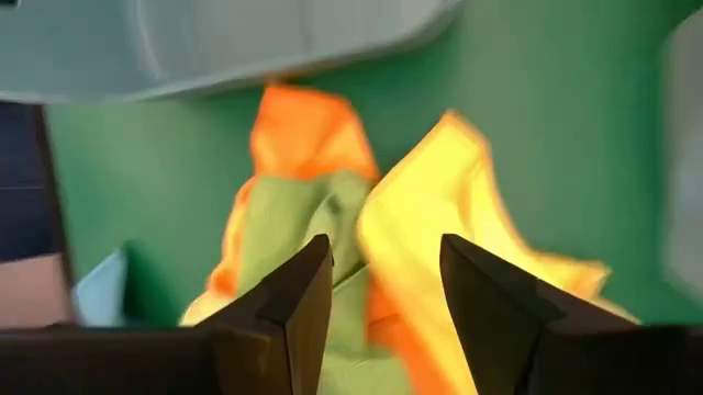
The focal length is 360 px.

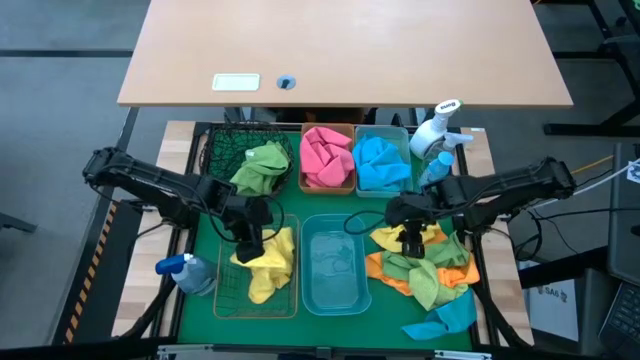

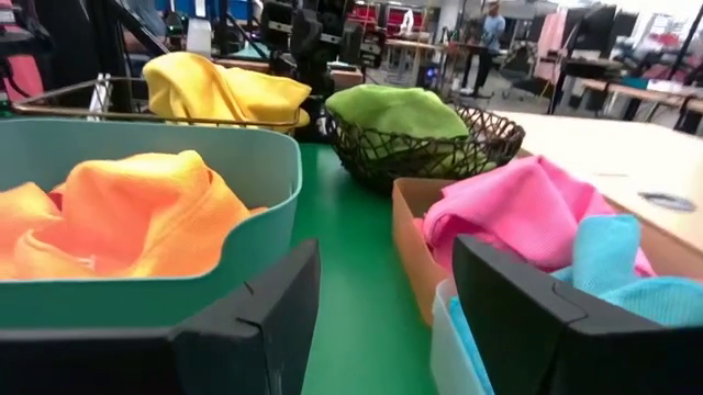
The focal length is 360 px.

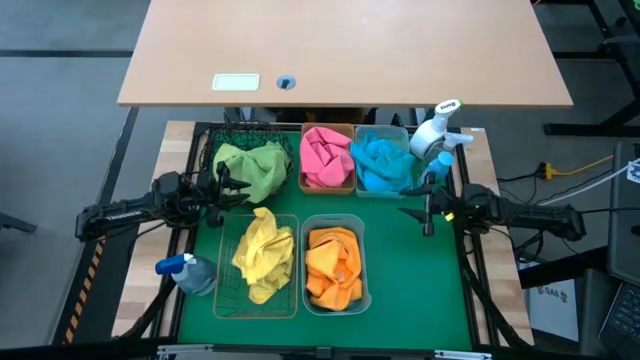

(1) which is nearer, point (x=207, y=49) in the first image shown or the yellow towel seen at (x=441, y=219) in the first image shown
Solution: Of the two, point (x=207, y=49) in the first image shown and the yellow towel seen at (x=441, y=219) in the first image shown, the one nearest the camera is the yellow towel seen at (x=441, y=219) in the first image shown.
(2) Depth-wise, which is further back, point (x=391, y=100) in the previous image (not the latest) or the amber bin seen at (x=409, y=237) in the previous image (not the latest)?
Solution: Of point (x=391, y=100) in the previous image (not the latest) and the amber bin seen at (x=409, y=237) in the previous image (not the latest), the one with the larger depth is point (x=391, y=100) in the previous image (not the latest).
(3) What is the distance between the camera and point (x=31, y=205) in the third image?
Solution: From where the picture was taken, point (x=31, y=205) in the third image is about 0.283 meters away.
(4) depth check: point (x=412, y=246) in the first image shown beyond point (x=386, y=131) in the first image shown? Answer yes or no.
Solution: no
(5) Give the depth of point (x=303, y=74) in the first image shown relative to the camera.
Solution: Seen from the camera, point (x=303, y=74) in the first image shown lies at a depth of 0.251 meters.
